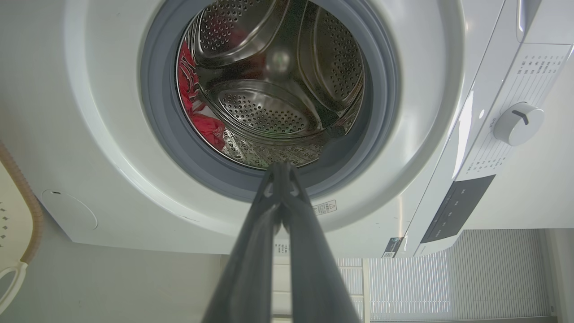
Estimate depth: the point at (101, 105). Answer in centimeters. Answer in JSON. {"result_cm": 31.3}
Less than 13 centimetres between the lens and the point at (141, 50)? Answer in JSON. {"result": false}
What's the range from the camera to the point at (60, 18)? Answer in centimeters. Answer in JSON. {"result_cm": 23.7}
